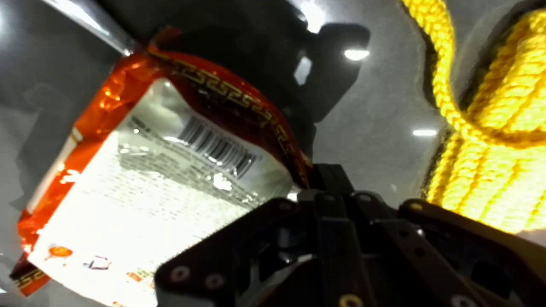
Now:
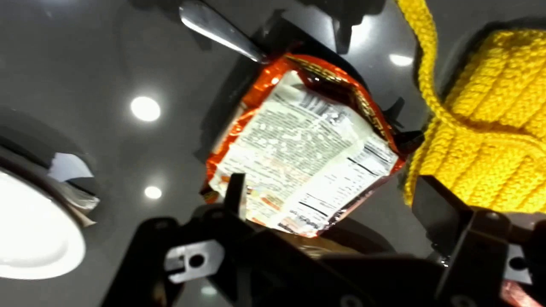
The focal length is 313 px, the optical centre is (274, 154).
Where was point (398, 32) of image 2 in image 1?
[400, 34]
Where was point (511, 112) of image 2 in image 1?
out of view
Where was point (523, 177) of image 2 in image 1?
out of view
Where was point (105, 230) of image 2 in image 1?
out of view
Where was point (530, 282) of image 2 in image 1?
on the gripper
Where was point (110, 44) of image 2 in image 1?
out of view
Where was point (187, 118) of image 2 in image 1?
hidden
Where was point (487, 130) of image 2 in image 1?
[528, 142]
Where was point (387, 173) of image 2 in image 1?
hidden
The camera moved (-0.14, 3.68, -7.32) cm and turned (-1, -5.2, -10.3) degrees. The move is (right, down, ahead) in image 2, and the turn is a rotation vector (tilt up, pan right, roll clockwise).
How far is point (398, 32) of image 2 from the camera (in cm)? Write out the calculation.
Match in image 1: (400, 34)
Lens distortion: small
Corrected for the turn = (400, 34) rotated by (1, 5.2, 10.3) degrees = (457, 51)
Parallax in x = 457 - 398 = 59 px
Pixels from centre = 457 - 274 = 183 px
Depth = (focal length · move right - pixels from centre · move ahead) / parallax = (313 · (-0.14) - 183 · (-7.32)) / 59 = (-43.82 - (-1339.56)) / 59 = 1295.74 / 59 = 22.0 cm
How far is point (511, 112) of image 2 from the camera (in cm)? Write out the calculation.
Match in image 1: out of view, so can't triangulate
Depth by eye ≈ 23.6 cm
